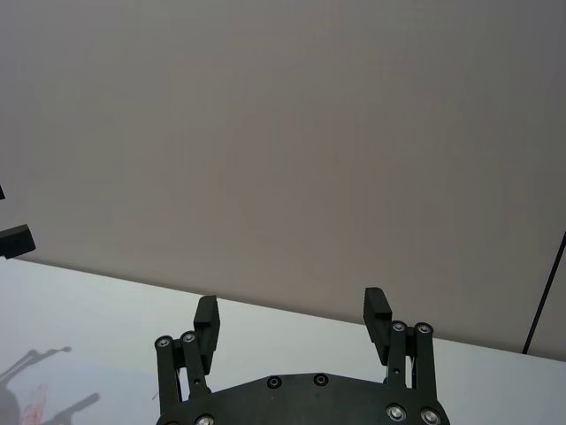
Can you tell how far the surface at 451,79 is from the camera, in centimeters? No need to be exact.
30 centimeters.
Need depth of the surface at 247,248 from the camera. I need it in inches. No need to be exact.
17 inches.
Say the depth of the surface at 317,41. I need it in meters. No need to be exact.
0.32 meters.
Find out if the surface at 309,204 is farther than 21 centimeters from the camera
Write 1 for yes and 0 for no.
1
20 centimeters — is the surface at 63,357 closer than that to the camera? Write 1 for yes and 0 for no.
0
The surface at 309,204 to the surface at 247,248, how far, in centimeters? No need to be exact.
11 centimeters.
